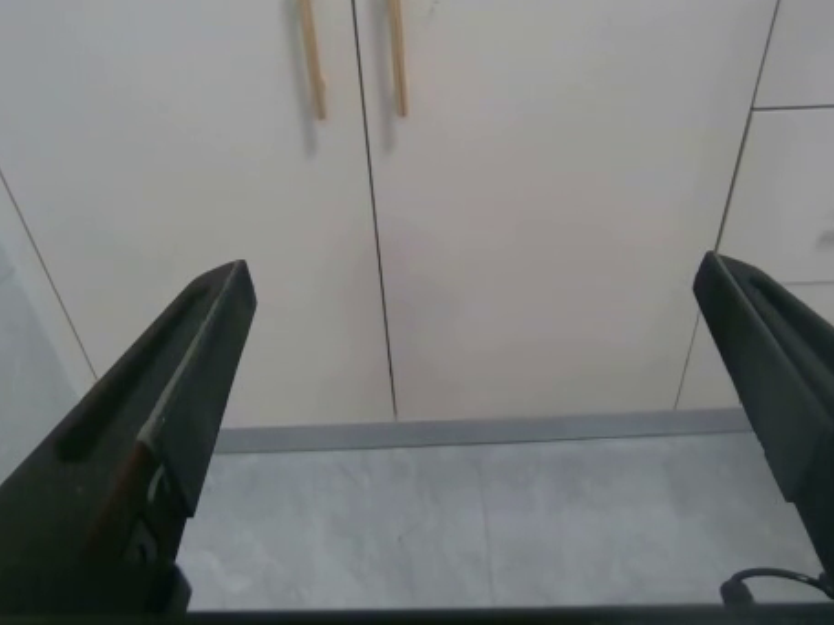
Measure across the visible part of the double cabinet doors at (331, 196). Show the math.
Real span ~ 80.0 cm
Edge pixels: (13, 196), (727, 196)
Span in pixels = 727 - 13 = 714 px
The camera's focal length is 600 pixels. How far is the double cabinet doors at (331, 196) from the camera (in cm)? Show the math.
Depth = focal length * real span / span in pixels = 600 * 80.0 / 714 = 67.2 cm
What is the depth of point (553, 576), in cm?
83.0
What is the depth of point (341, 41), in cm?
56.7
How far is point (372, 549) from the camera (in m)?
0.873
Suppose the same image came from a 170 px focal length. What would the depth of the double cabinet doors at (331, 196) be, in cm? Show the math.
Depth = focal length * real span / span in pixels = 170 * 80.0 / 714 = 19.0 cm
